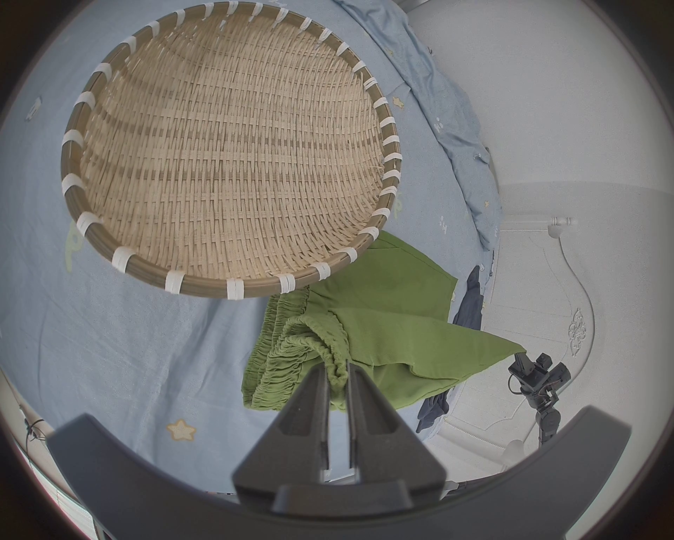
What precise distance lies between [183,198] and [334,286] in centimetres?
17.7

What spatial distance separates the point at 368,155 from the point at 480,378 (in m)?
1.069

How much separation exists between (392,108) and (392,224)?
24.3 cm

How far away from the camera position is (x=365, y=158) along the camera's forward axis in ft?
0.624

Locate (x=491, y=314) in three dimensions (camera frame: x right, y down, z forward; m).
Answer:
(0.853, 0.243, 0.796)

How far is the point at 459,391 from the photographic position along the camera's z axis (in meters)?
0.700

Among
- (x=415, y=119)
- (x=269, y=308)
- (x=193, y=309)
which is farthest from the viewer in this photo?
(x=415, y=119)

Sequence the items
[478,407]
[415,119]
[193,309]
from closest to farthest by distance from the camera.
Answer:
[193,309] → [415,119] → [478,407]

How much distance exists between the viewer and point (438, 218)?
1.304 feet

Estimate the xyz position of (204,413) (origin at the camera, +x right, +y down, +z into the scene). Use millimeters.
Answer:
(-144, 156, 138)

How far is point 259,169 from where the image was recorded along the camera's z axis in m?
0.160

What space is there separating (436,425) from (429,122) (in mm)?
1197

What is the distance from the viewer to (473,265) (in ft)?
2.066

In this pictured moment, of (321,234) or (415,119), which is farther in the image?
(415,119)

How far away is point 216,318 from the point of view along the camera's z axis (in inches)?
5.84

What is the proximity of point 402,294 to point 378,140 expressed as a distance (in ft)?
0.777

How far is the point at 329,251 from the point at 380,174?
0.342ft

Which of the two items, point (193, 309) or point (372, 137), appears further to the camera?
point (372, 137)

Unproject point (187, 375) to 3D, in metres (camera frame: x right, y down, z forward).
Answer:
(-0.146, 0.103, 0.130)

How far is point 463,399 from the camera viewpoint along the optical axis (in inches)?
26.43

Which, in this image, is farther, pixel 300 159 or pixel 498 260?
pixel 498 260

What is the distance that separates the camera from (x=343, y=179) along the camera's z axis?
19.7 centimetres

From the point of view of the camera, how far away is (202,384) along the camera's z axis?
0.139 metres
